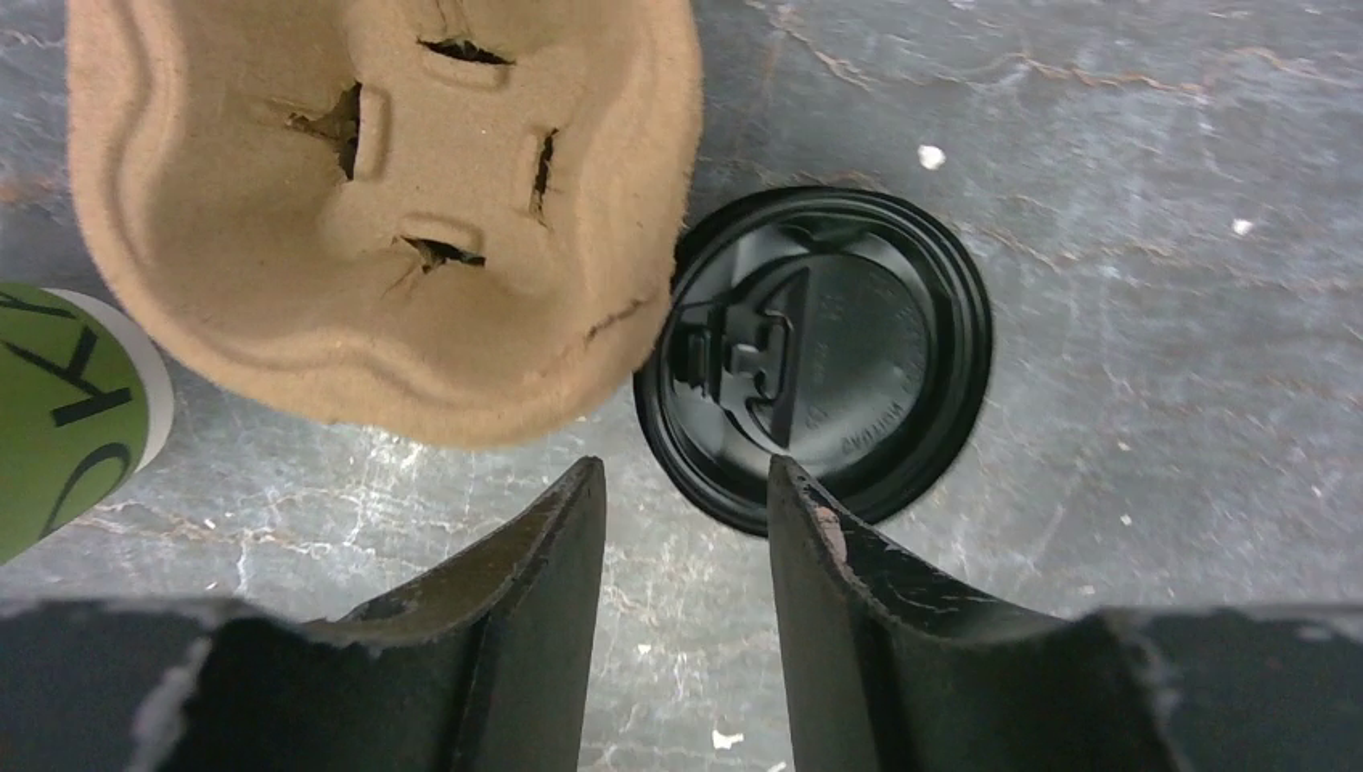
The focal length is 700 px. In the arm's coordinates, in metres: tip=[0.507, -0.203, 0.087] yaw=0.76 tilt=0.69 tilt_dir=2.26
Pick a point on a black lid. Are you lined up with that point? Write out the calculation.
Black lid: at (815, 362)
Where the gripper would land if it went straight down: (677, 433)
Offset right in the picture ≈ 0.038 m
Offset up in the picture ≈ 0.017 m
Picture right, in the arm's axes = (cos(yaw), sin(yaw)) = (cos(0.76), sin(0.76)) = (0.725, 0.689)
Picture up, in the arm's axes = (-sin(yaw), cos(yaw)) = (-0.689, 0.725)
Move = offset right × picture right + offset up × picture up = 0.038 × (0.725, 0.689) + 0.017 × (-0.689, 0.725) = (0.016, 0.039) m
Target = tip + move = (0.507, -0.203) + (0.016, 0.039) = (0.523, -0.164) m
Length of the move = √(0.016² + 0.039²) = 0.042 m
Lined up (within 0.02 m)? 0.042 ≥ 0.02, so no
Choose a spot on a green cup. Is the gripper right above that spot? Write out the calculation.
Green cup: at (87, 401)
Where the gripper would land if it went straight down: (677, 433)
Offset right in the picture ≈ -0.147 m
Offset up in the picture ≈ 0.012 m
Picture right, in the arm's axes = (cos(yaw), sin(yaw)) = (cos(0.76), sin(0.76)) = (0.725, 0.689)
Picture up, in the arm's axes = (-sin(yaw), cos(yaw)) = (-0.689, 0.725)
Move = offset right × picture right + offset up × picture up = -0.147 × (0.725, 0.689) + 0.012 × (-0.689, 0.725) = (-0.115, -0.093) m
Target = tip + move = (0.507, -0.203) + (-0.115, -0.093) = (0.392, -0.296) m
Length of the move = √((-0.115)² + (-0.093)²) = 0.148 m
Lined up (within 0.02 m)? 0.148 ≥ 0.02, so no
